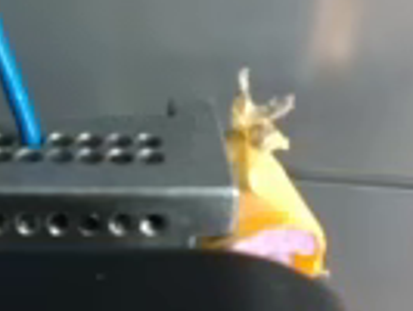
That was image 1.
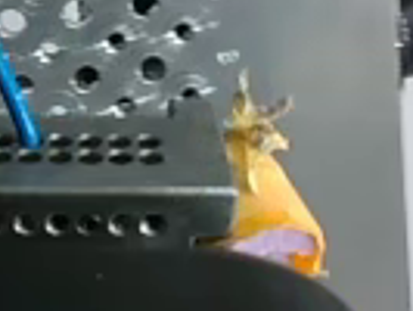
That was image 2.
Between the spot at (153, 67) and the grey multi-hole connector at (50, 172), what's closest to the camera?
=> the grey multi-hole connector at (50, 172)
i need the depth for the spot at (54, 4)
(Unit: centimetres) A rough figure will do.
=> about 27 cm
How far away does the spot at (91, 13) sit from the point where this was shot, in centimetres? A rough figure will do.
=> about 27 cm
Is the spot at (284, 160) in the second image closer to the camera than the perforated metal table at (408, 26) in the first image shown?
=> nope
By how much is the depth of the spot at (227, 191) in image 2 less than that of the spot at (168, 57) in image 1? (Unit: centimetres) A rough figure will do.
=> 14 cm
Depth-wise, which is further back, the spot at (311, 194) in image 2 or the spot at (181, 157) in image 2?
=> the spot at (311, 194) in image 2
